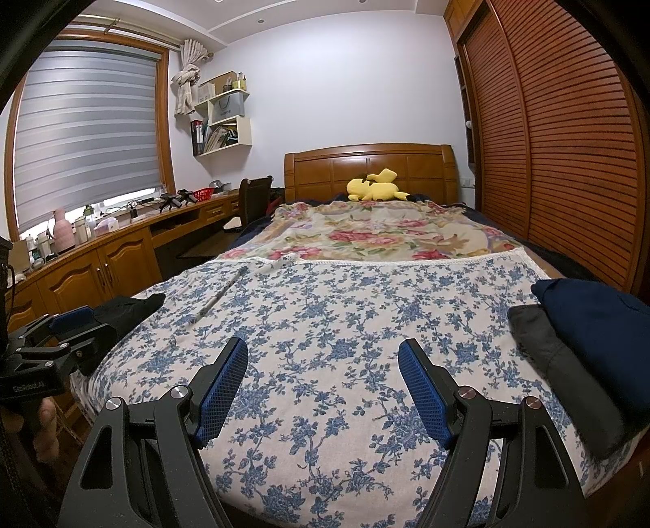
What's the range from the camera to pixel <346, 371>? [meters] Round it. 0.38 meters
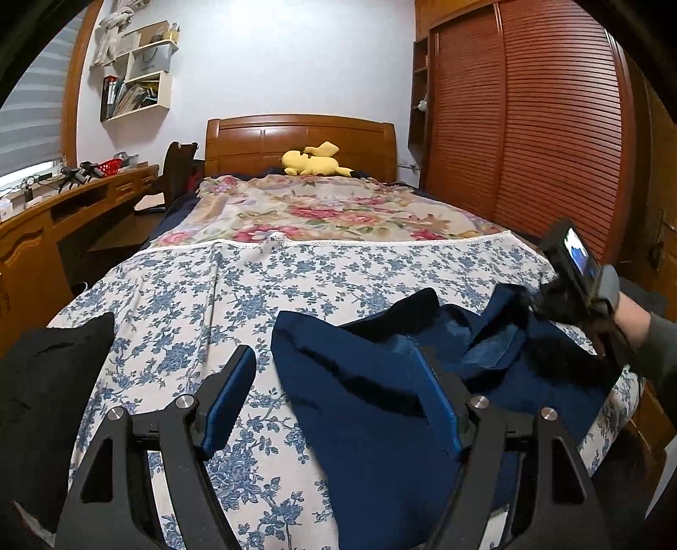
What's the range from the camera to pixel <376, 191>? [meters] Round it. 1.51 meters
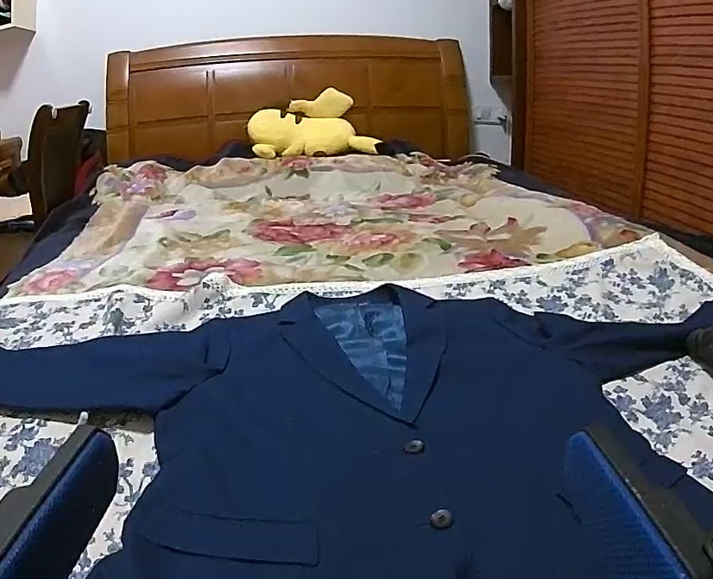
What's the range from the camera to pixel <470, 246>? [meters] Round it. 1.07 meters
